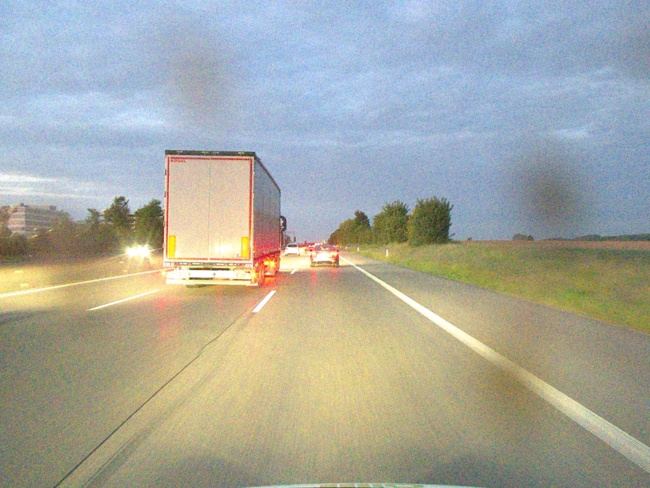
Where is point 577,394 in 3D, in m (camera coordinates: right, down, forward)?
(2.55, 1.44, 6.58)

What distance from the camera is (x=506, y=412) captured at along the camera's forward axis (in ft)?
20.2

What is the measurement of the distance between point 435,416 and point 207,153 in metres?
12.8

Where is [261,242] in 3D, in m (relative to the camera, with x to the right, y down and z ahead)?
(-2.05, -0.03, 21.23)

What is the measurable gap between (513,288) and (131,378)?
51.3 ft

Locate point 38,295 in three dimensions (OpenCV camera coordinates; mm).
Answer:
(-8025, 1382, 18524)

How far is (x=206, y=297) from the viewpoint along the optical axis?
59.8 feet

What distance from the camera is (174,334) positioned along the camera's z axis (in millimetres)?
11063

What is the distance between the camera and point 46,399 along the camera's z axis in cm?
648

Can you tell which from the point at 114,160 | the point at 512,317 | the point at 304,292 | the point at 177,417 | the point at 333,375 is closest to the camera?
the point at 177,417

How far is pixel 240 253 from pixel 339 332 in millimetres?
6782

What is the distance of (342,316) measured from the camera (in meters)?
13.9

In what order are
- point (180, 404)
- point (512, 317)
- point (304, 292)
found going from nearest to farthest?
1. point (180, 404)
2. point (512, 317)
3. point (304, 292)

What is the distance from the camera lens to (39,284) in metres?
21.8

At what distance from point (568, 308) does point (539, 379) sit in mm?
8811

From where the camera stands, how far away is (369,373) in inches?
307

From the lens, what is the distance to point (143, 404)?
625 centimetres

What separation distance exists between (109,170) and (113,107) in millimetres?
1535

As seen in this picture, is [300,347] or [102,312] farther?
[102,312]

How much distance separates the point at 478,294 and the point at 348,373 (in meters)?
12.7

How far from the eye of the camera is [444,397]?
6.55 m

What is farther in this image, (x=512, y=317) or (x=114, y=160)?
(x=114, y=160)

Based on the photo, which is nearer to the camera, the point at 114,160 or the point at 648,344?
the point at 648,344
